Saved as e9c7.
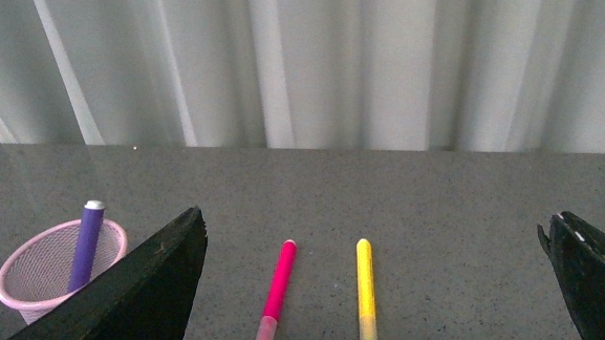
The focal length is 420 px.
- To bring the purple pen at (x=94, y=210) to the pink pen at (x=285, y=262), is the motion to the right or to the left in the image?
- right
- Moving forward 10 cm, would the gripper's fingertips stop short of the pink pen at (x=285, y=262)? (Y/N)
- Y
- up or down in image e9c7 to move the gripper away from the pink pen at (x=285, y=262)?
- up
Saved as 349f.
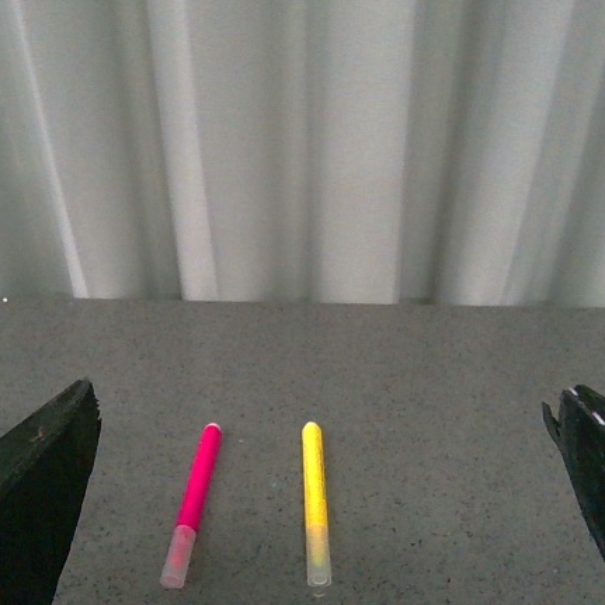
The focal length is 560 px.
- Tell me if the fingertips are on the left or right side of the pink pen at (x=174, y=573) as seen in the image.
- right
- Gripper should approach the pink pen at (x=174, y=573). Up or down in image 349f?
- down
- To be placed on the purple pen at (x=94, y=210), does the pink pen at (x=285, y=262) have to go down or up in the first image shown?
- up
